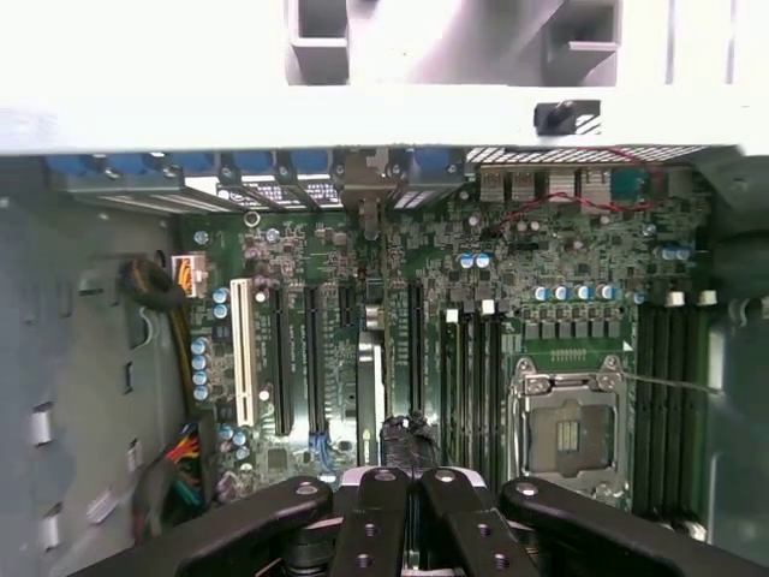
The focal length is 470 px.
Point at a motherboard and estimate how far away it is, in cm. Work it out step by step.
Position in the image: (476, 311)
Edges: (191, 332), (637, 338)
Size in the image = √((637 - 191)² + (338 - 332)²) = 446 px
Actual size ≈ 27.4 cm
Distance = focal length × actual size / size in the image = 470 × 27.4 / 446 = 28.9 cm
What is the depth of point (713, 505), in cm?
29.9
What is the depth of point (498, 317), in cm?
27.8
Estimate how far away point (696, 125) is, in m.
0.135
